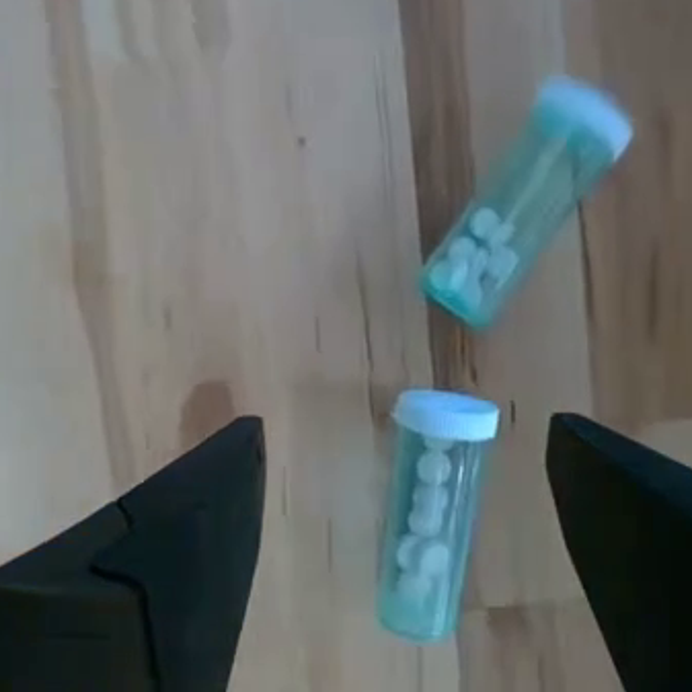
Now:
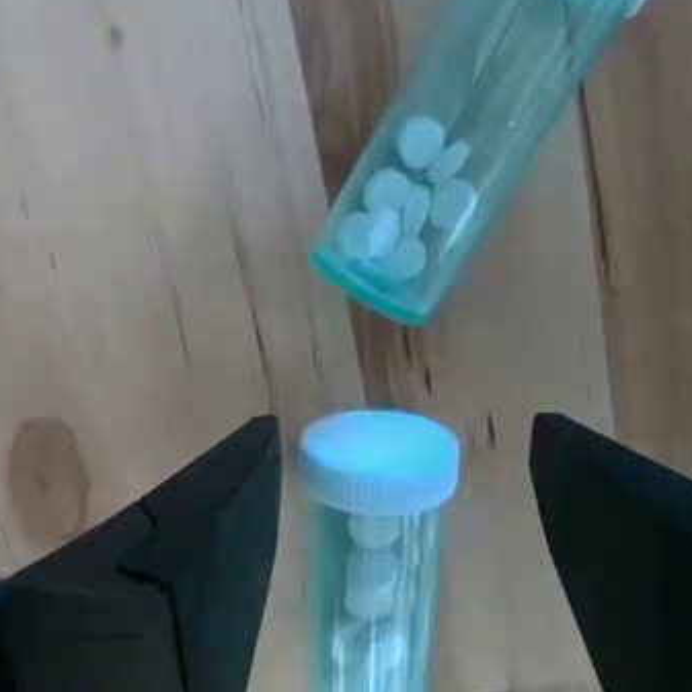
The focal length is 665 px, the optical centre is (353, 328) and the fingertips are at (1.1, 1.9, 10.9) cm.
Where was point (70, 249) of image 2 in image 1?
[249, 271]
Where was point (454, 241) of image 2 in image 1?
[502, 284]
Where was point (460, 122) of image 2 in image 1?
[510, 215]
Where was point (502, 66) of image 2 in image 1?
[536, 187]
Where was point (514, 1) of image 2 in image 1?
[546, 153]
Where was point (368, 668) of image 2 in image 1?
[420, 573]
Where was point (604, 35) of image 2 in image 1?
[595, 175]
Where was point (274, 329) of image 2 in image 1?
[378, 334]
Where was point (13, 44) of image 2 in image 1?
[236, 140]
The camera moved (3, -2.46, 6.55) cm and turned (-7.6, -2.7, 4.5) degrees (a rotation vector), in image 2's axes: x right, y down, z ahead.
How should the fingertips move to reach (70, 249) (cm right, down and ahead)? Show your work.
In image 1: (249, 271)
Lens distortion: small
Without the rotation = (249, 271) rotated by (7.6, 2.7, -4.5) degrees = (271, 189)
Shift in x = 271 - 70 = 201 px
Pixels from centre = 271 - 353 = -82 px
Depth = (focal length × move right - pixels from centre × move ahead) / shift = (665 × 3 - (-82) × 6.55) / 201 = (1995 - (-537.1)) / 201 = 2532.1 / 201 = 12.6 cm
Right of the camera = (x - centre x) × depth / focal length = (70 - 353) × 12.6 / 665 = -5.4 cm
Down from the camera = (y - centre y) × depth / focal length = (249 - 328) × 12.6 / 665 = -1.5 cm
From the fingertips = (right, down, depth) - fingertips = (-5.4, -1.5, 12.6) - (1.1, 1.9, 10.9) = (-6.5, -3.4, 1.7) cm
Between the fingers? no
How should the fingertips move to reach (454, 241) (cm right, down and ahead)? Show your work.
In image 1: (502, 284)
Lens distortion: small
Without the rotation = (502, 284) rotated by (7.6, 2.7, -4.5) degrees = (531, 180)
Shift in x = 531 - 454 = 77 px
Pixels from centre = 531 - 353 = 178 px
Depth = (focal length × move right - pixels from centre × move ahead) / shift = (665 × 3 - 178 × 6.55) / 77 = (1995 - 1165.9) / 77 = 829.1 / 77 = 10.8 cm
Right of the camera = (x - centre x) × depth / focal length = (454 - 353) × 10.8 / 665 = 1.6 cm
Down from the camera = (y - centre y) × depth / focal length = (241 - 328) × 10.8 / 665 = -1.4 cm
From the fingertips = (right, down, depth) - fingertips = (1.6, -1.4, 10.8) - (1.1, 1.9, 10.9) = (0.5, -3.3, -0.1) cm
Between the fingers? no
